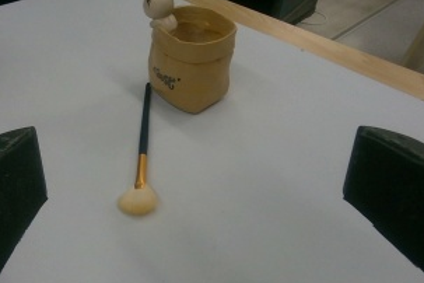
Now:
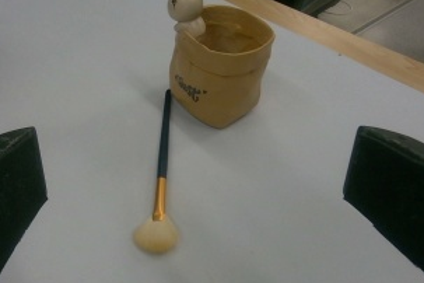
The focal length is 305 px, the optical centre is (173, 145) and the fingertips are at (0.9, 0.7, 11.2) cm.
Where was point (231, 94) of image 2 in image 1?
[202, 80]
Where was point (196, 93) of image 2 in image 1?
[171, 81]
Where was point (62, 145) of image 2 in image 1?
[54, 133]
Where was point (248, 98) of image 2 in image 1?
[217, 85]
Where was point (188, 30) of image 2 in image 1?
[161, 25]
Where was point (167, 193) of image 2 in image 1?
[148, 167]
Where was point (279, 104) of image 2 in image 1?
[249, 93]
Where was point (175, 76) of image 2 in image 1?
[153, 68]
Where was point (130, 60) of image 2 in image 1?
[113, 60]
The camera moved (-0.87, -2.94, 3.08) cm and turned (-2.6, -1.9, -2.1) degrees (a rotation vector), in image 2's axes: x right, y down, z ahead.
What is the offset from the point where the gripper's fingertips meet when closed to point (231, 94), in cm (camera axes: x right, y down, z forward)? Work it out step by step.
In image 1: (202, 80)
Lens distortion: small
With the camera's turn undone = (202, 80) rotated by (2.6, 1.9, 2.1) degrees = (215, 66)
Disparity in y = 66 - 94 = -28 px
Pixels from centre = 66 - 145 = -79 px
Depth = (focal length * move down - pixels from centre * move ahead) / disparity = (305 * (-2.94) - (-79) * 3.08) / (-28) = (-896.7 - (-243.32)) / (-28) = -653.38 / (-28) = 23.3 cm
Right of the camera = (x - centre x) * depth / focal length = (231 - 173) * 23.3 / 305 = 4.4 cm
Down from the camera = (y - centre y) * depth / focal length = (94 - 145) * 23.3 / 305 = -3.9 cm
From the fingertips = (right, down, depth) - fingertips = (4.4, -3.9, 23.3) - (0.9, 0.7, 11.2) = (3.5, -4.6, 12.1) cm
Between the fingers? no
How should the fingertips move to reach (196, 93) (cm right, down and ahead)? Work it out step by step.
In image 1: (171, 81)
Lens distortion: small
With the camera's turn undone = (171, 81) rotated by (2.6, 1.9, 2.1) degrees = (184, 67)
Disparity in y = 67 - 93 = -26 px
Pixels from centre = 67 - 145 = -78 px
Depth = (focal length * move down - pixels from centre * move ahead) / disparity = (305 * (-2.94) - (-78) * 3.08) / (-26) = (-896.7 - (-240.24)) / (-26) = -656.46 / (-26) = 25.2 cm
Right of the camera = (x - centre x) * depth / focal length = (196 - 173) * 25.2 / 305 = 1.9 cm
Down from the camera = (y - centre y) * depth / focal length = (93 - 145) * 25.2 / 305 = -4.3 cm
From the fingertips = (right, down, depth) - fingertips = (1.9, -4.3, 25.2) - (0.9, 0.7, 11.2) = (1.0, -5.0, 14.0) cm
Between the fingers? no
